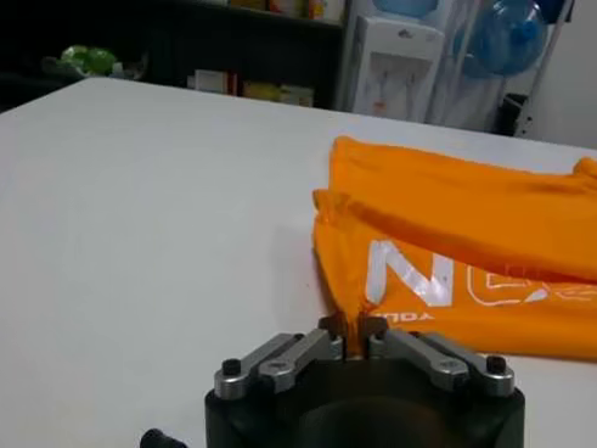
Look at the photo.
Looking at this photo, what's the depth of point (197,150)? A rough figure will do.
It's about 0.42 meters away.
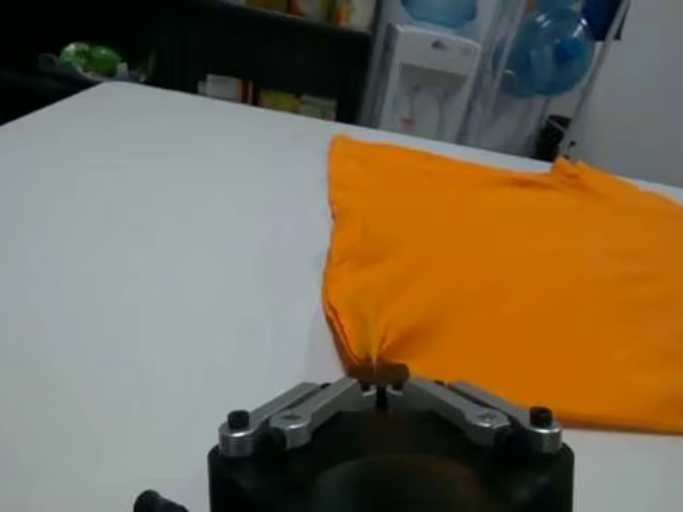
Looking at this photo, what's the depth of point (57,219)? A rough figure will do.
It's about 0.33 meters away.
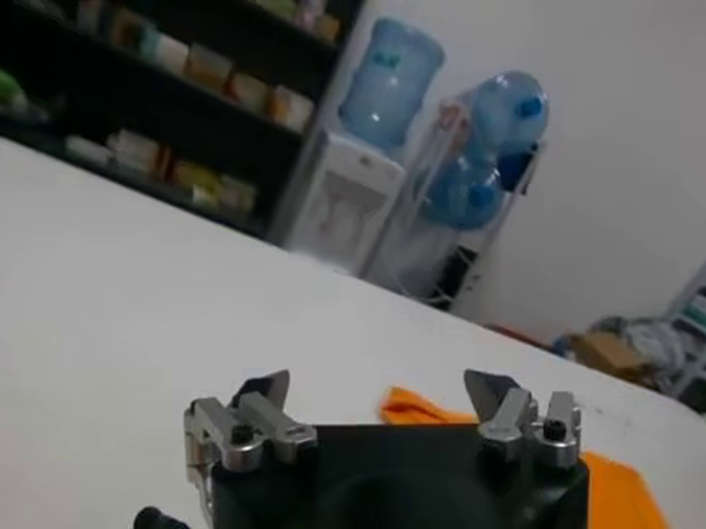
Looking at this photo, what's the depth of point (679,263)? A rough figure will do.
It's about 2.40 meters away.
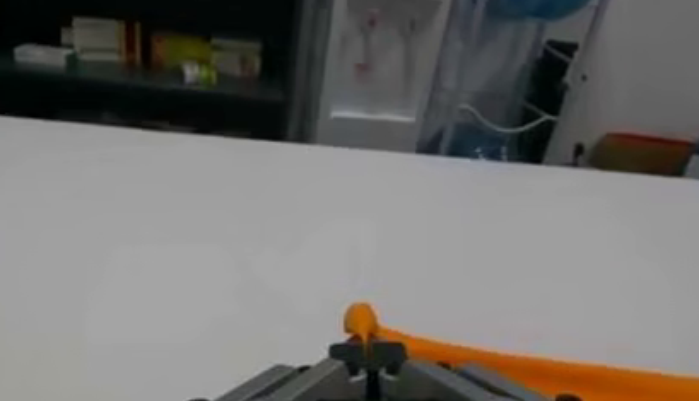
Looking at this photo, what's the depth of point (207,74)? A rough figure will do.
It's about 1.54 meters away.
